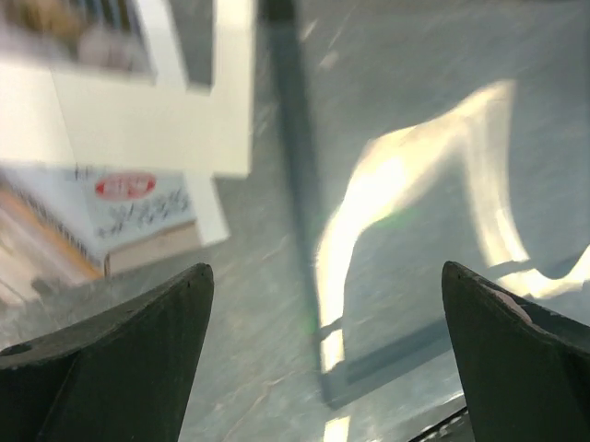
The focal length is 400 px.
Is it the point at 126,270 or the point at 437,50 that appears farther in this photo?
the point at 437,50

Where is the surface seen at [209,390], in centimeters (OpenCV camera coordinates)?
(-5.5, 11.0, 26.3)

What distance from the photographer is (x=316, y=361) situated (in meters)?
0.299

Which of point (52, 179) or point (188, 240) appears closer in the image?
point (52, 179)

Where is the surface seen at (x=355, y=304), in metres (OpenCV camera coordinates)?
(0.048, 0.066, 0.311)

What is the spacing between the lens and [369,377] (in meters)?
0.324

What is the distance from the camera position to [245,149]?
0.846 ft

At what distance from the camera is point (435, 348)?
0.358 meters

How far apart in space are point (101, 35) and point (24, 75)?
1.65 inches

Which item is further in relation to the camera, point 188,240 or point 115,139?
point 188,240

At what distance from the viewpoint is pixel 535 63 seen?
0.390 meters

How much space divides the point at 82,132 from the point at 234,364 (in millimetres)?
167

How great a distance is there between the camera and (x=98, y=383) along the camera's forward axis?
0.257 ft

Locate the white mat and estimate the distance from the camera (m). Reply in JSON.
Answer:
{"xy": [164, 130], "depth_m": 0.235}

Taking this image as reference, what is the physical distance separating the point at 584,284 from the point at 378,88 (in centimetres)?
39.8

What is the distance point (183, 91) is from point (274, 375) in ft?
0.646

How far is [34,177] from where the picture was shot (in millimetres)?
210

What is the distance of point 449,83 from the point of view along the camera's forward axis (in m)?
0.336
